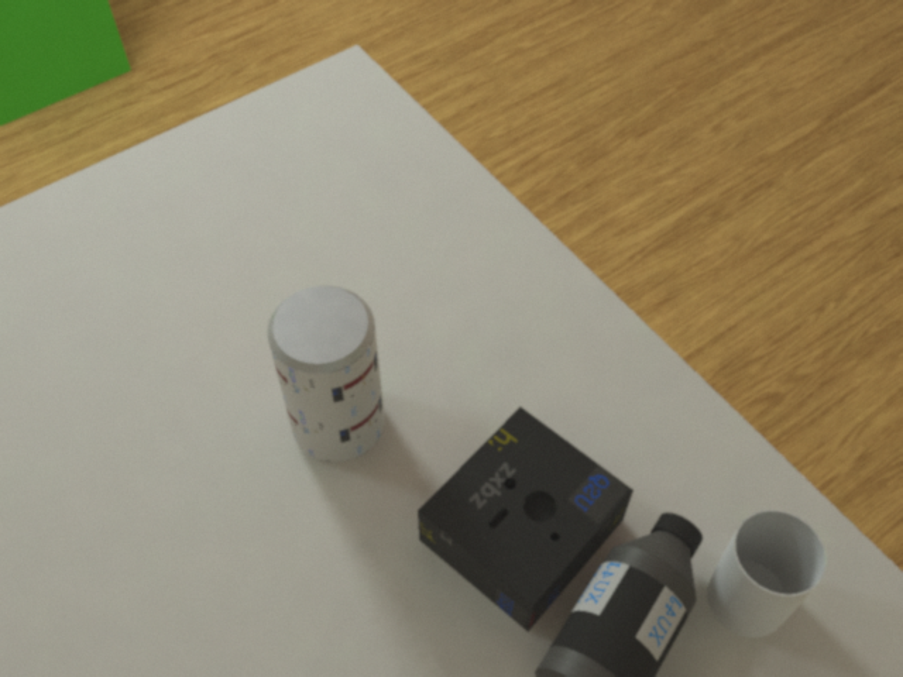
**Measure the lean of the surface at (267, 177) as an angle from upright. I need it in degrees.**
approx. 90°

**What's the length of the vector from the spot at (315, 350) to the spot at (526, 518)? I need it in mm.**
approx. 167 mm

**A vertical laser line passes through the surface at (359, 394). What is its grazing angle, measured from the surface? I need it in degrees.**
approx. 0°

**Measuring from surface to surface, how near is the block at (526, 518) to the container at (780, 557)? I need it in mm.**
approx. 65 mm

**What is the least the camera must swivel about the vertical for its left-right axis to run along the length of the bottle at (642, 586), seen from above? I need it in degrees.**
approx. 56°

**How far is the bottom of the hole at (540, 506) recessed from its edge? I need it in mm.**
approx. 8 mm

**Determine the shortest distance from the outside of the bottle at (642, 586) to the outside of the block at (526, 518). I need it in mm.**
approx. 11 mm

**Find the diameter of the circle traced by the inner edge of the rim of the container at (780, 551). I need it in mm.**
approx. 51 mm

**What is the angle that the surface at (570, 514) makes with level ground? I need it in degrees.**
approx. 0°

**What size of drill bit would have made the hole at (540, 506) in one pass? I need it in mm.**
approx. 21 mm

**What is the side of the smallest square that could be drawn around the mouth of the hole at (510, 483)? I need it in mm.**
approx. 8 mm

